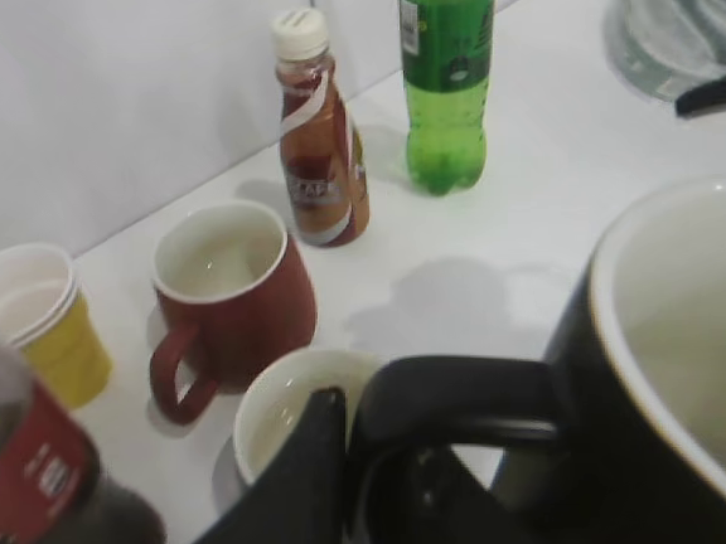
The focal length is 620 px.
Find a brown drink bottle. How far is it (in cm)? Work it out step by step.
Pixel: (320, 141)
Edges: (280, 136), (352, 120)
Span in pixels = sqrt((352 - 280)^2 + (136 - 120)^2) = 74 px
Physical span ≈ 4.7 cm
Depth = focal length * physical span / span in pixels = 620 * 4.7 / 74 = 39.4 cm
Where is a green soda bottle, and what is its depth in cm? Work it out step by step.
Pixel: (449, 78)
Edges: (406, 93), (487, 93)
Span in pixels = 487 - 406 = 81 px
Physical span ≈ 5.5 cm
Depth = focal length * physical span / span in pixels = 620 * 5.5 / 81 = 42.1 cm
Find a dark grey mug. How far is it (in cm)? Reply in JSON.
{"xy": [591, 437], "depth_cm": 8.6}
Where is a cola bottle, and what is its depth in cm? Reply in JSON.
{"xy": [22, 495], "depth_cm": 20.1}
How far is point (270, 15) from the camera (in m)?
0.485
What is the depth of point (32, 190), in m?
0.437
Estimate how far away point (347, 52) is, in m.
0.555
